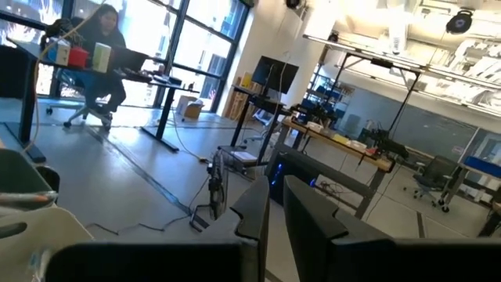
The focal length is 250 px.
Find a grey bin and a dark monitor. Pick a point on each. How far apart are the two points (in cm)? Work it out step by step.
Grey bin: at (21, 180), depth ~ 42.9 cm
Dark monitor: at (267, 75), depth ~ 314.4 cm
Gap in the image plane ~ 103.2 cm
Depth gap = 314.4 - 42.9 = 271.5 cm
Total distance = sqrt(gap in the image plane**2 + depth gap**2) = sqrt(103.2**2 + 271.5**2) = 290.5 cm
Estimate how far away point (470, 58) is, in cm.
425.0
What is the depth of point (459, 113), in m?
4.389
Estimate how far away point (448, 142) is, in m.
4.471
